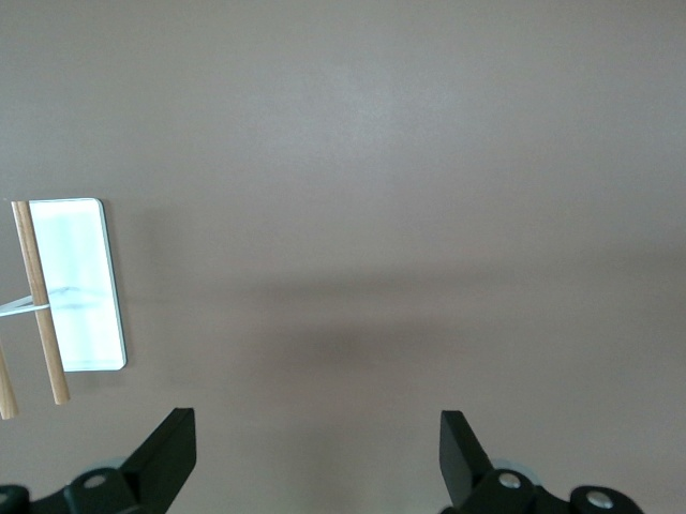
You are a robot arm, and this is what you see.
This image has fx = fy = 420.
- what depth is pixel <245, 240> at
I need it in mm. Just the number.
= 547
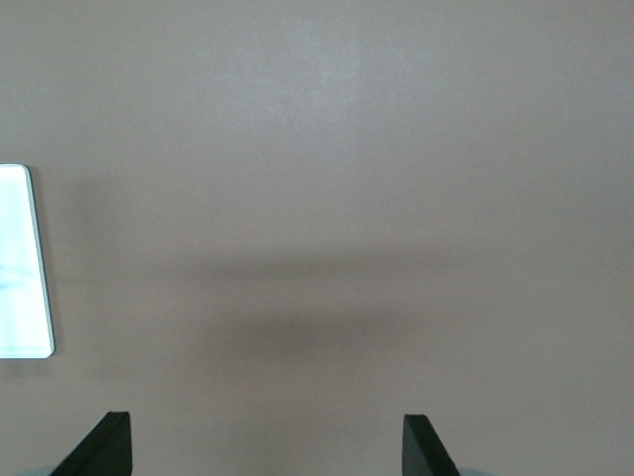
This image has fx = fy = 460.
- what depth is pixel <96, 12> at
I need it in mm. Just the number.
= 493
